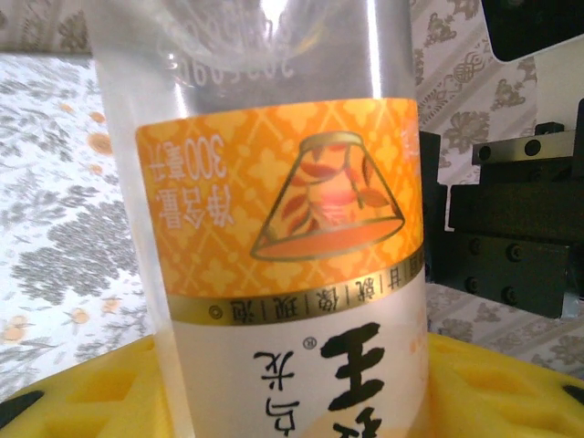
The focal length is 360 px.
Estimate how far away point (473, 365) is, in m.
0.07
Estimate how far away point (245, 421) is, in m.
0.05
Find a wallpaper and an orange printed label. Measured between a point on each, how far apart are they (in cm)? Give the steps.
Wallpaper: at (71, 298), depth ≈ 31.6 cm
Orange printed label: at (286, 198), depth ≈ 4.8 cm
Difference in the image plane ≈ 21.3 cm
Depth difference = 31.6 − 4.8 = 26.8 cm
Distance = √(difference in the image plane² + depth difference²) = √(21.3² + 26.8²) = 34.2 cm
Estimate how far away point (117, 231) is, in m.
0.39
